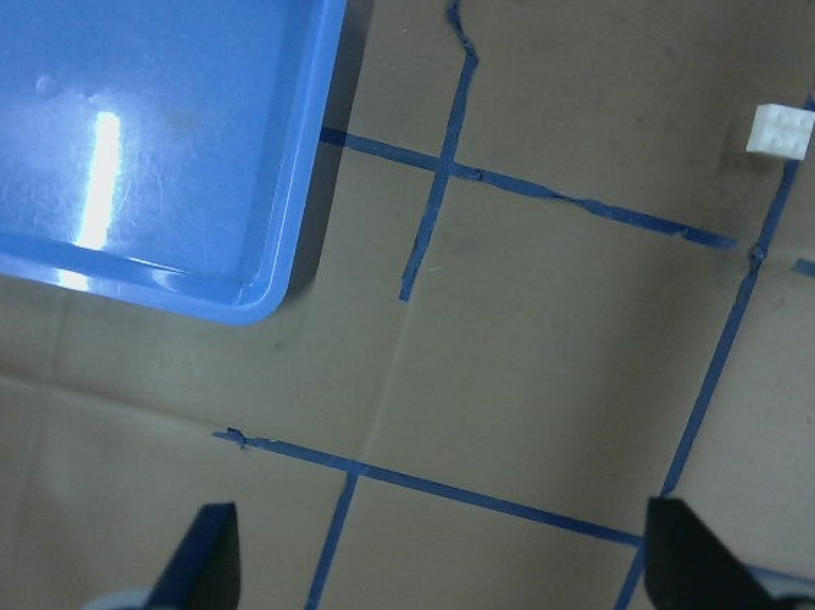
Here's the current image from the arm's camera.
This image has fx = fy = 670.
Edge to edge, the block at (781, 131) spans 4 centimetres.
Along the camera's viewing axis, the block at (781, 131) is 45 centimetres out.
